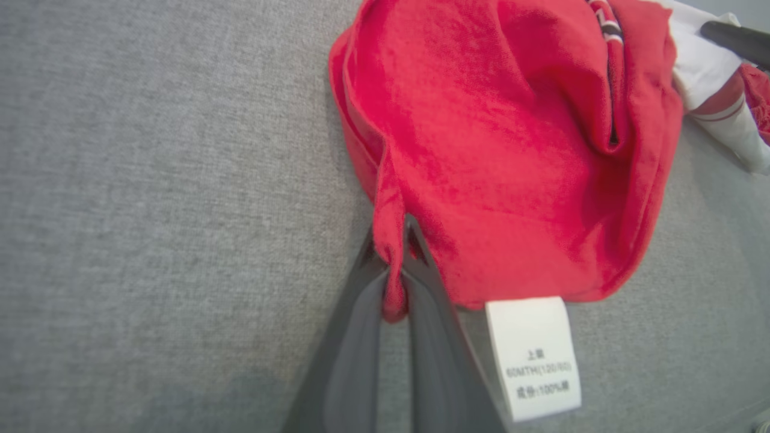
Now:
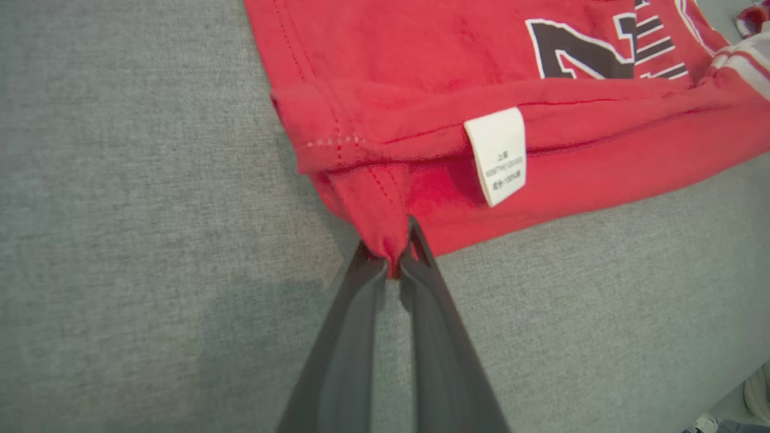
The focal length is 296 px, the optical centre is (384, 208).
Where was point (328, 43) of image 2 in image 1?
out of view
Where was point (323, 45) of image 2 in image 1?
out of view
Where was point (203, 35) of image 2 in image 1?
out of view
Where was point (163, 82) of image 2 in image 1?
out of view
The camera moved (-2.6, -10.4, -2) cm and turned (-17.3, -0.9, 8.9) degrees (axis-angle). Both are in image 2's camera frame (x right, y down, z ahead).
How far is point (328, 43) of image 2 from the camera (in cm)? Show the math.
In image 1: out of view, so can't triangulate
Depth by eye ≈ 11.9 cm
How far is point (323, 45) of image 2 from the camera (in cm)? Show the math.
In image 1: out of view, so can't triangulate
Depth by eye ≈ 11.9 cm
